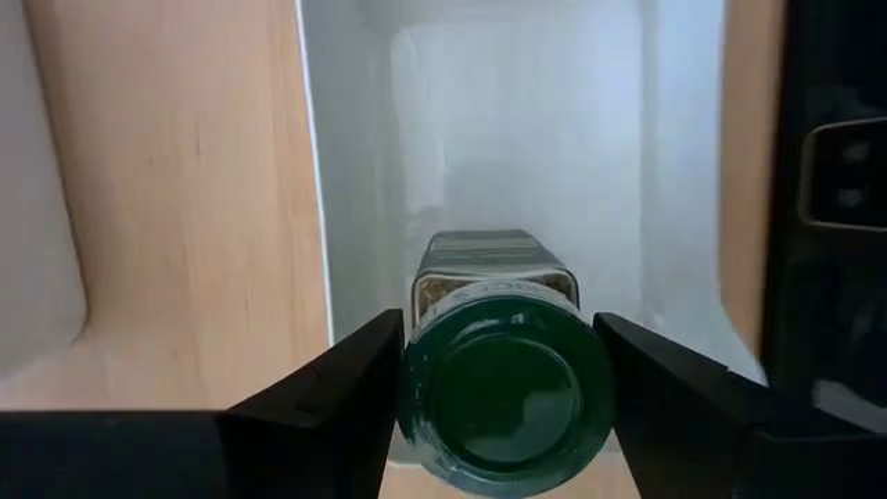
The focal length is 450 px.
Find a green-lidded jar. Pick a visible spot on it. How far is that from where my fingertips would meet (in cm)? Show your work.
Where the fingertips would meet: pixel (489, 332), depth ≈ 11.0 cm
Green-lidded jar: pixel (506, 410), depth ≈ 8.2 cm
Ahead = object depth − fingertip depth = 8.2 − 11.0 = -2.8 cm
Right of the fingertips ≈ 0.1 cm
Down from the fingertips ≈ 1.0 cm
Straight-line distance = √(ahead² + right² + down²) = √((-2.8)² + 0.1² + 1.0²) = 3.0 cm
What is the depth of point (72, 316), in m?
0.208
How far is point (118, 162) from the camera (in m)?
0.211
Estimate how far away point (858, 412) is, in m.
0.210
